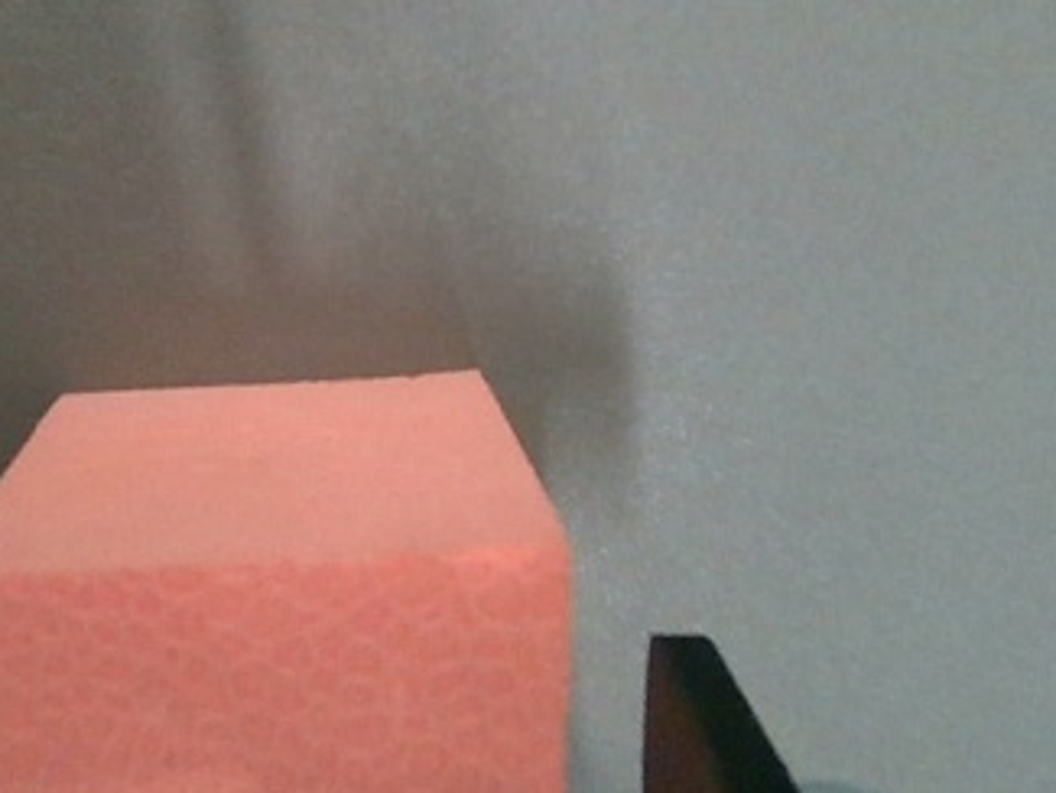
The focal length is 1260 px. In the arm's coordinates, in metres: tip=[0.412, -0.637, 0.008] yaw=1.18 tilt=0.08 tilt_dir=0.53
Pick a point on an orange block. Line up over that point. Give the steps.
Orange block: at (248, 710)
Spot straight below the gripper: (278, 697)
Gap right in the image ≈ -0.001 m
Gap up in the image ≈ 0.027 m
Image right, in the arm's axes = (cos(yaw), sin(yaw)) = (cos(1.18), sin(1.18)) = (0.381, 0.925)
Image up, in the arm's axes = (-sin(yaw), cos(yaw)) = (-0.925, 0.381)
Move = gap right · image right + gap up · image up = -0.001 · (0.381, 0.925) + 0.027 · (-0.925, 0.381) = (-0.025, 0.009) m
Goal = tip + move = (0.412, -0.637) + (-0.025, 0.009) = (0.387, -0.628) m
Length of the move = √((-0.025)² + 0.009²) = 0.027 m
Already lined up (within 0.02 m)? 0.027 ≥ 0.02, so no
